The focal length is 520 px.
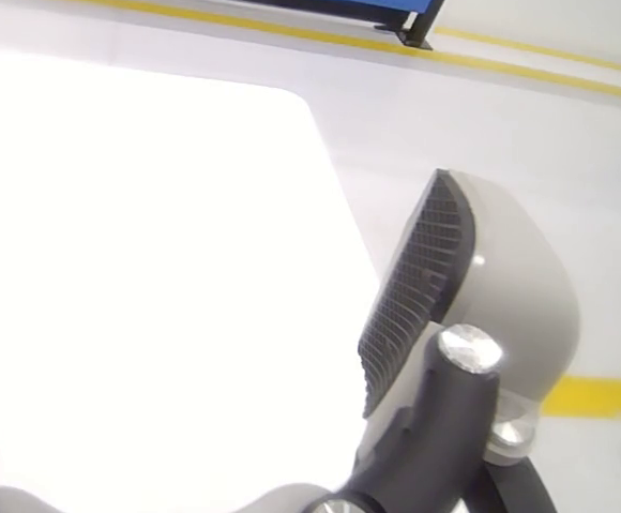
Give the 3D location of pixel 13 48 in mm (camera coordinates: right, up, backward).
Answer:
(-940, 670, -1438)

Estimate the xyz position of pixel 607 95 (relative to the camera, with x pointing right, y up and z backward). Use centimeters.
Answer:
(130.9, 72.4, -257.4)

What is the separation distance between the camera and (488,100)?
2191 mm

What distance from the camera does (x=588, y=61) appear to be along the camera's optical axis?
262.9cm

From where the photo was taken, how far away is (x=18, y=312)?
0.937 feet

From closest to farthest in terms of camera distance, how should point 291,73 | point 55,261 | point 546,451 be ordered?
point 55,261 → point 546,451 → point 291,73

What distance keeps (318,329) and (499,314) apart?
10.58 inches

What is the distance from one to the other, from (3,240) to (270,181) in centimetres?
22.2

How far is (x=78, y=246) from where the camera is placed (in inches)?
13.03

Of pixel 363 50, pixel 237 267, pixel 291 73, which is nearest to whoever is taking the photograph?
pixel 237 267

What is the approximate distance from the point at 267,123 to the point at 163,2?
5.735ft

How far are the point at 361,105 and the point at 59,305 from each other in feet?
5.601

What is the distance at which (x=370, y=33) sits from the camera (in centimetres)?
227.9

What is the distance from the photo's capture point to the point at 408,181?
167.2 cm

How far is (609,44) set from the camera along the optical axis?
258.0cm

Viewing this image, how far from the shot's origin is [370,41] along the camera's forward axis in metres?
2.221

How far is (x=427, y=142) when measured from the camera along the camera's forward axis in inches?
72.82

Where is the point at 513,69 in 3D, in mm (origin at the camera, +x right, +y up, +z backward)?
(882, 827, -2445)

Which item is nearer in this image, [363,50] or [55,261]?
[55,261]

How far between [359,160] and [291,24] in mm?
836

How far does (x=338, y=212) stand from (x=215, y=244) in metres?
0.117

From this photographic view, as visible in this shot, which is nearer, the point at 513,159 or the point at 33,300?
the point at 33,300

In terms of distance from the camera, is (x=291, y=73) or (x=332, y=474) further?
(x=291, y=73)
